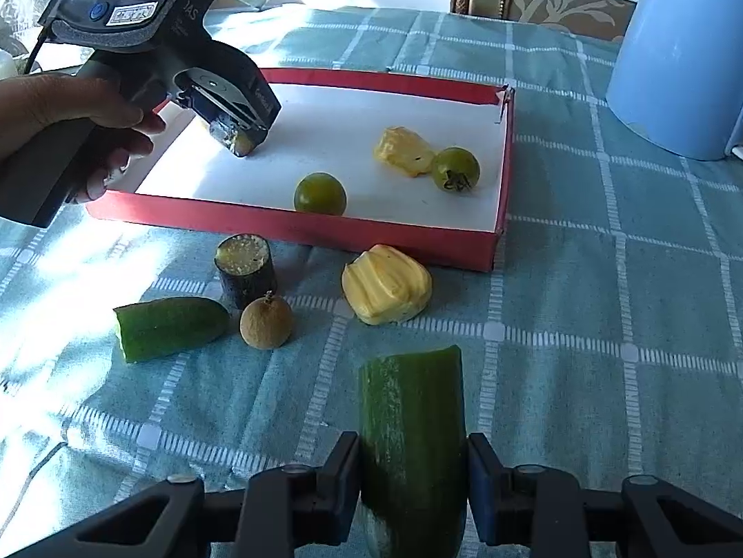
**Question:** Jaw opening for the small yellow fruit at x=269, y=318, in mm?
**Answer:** 31 millimetres.

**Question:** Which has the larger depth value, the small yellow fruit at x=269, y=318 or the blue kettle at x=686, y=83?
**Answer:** The blue kettle.

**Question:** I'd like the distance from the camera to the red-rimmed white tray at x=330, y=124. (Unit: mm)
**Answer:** 417 millimetres.

